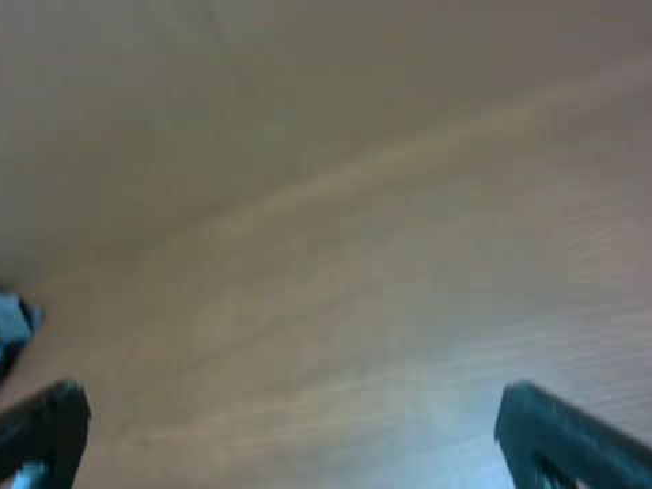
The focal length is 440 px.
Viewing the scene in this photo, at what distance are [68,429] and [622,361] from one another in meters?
0.435

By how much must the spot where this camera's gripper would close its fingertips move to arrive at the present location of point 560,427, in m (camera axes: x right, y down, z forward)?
(0.047, -0.003, -0.017)

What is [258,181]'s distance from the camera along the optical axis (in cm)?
72.6

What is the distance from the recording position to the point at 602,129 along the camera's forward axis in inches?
22.39

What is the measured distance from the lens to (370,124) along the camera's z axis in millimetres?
675

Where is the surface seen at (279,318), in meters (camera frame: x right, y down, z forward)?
(-0.061, 0.094, 0.560)

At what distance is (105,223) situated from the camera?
29.60 inches

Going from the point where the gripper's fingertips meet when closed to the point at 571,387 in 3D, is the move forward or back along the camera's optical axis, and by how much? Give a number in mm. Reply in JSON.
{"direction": "forward", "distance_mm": 296}

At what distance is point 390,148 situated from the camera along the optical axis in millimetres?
701

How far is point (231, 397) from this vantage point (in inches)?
20.03

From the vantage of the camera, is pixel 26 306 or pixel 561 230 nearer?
pixel 561 230

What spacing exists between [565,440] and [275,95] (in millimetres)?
608

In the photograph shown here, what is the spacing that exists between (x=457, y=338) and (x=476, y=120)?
36.2 cm

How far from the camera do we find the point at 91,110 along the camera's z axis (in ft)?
1.969

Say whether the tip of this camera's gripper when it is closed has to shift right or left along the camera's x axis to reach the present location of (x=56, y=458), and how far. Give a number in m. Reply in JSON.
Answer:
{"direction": "left", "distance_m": 0.044}

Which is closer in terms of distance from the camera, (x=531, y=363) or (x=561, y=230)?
(x=531, y=363)

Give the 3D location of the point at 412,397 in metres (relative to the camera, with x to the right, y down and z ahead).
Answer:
(0.083, 0.148, 0.435)

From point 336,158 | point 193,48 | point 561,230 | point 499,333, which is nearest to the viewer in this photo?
point 499,333

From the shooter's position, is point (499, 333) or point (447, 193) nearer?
point (499, 333)

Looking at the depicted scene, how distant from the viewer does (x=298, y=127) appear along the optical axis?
2.171 feet

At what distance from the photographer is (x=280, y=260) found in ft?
2.065

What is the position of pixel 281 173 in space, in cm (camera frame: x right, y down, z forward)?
(-7.4, -11.7, 72.0)

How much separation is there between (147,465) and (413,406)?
31.0 centimetres

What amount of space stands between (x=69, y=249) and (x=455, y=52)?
72.9 centimetres

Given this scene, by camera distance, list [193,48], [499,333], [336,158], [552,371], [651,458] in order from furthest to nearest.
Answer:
[336,158], [193,48], [499,333], [552,371], [651,458]

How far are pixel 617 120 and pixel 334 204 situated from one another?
0.372 m

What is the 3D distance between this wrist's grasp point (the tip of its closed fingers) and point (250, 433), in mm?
419
